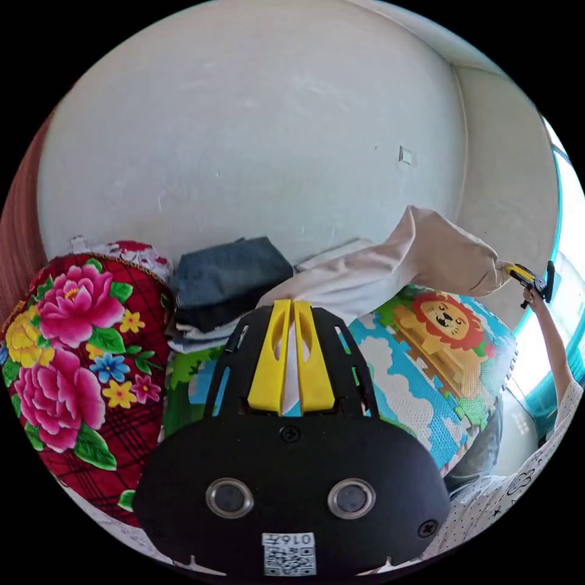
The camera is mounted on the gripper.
Q1. Find the distance between the surface at (244, 362) and the surface at (315, 256). Use cm. Tell me briefly.
A1. Between the surface at (244, 362) and the surface at (315, 256), the distance is 109.0 cm.

Q2. is the surface at (315, 256) closer than 250 cm to the camera
Return a boolean.
A2. true

Q3. does the surface at (372, 199) sit further than 41 cm away from the lens
Return a boolean.
A3. true

